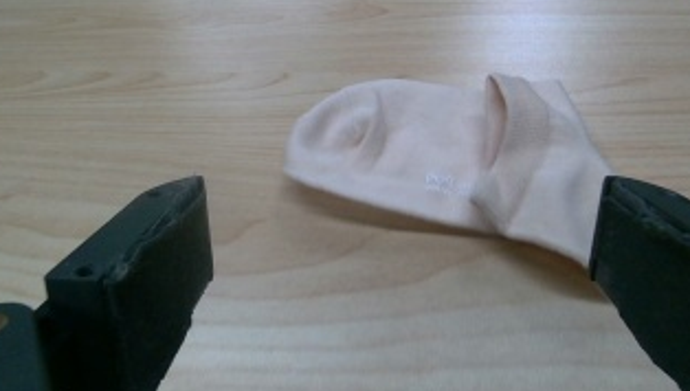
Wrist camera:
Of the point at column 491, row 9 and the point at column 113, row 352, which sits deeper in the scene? The point at column 491, row 9.
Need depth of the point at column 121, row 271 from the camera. Approx. 0.068 m.
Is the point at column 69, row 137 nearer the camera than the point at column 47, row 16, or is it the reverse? The point at column 69, row 137.
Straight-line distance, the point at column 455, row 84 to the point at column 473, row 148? Approx. 0.045 m.
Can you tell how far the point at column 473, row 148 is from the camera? Approx. 0.205 m.
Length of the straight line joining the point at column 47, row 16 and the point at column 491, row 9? Approx. 0.321 m.
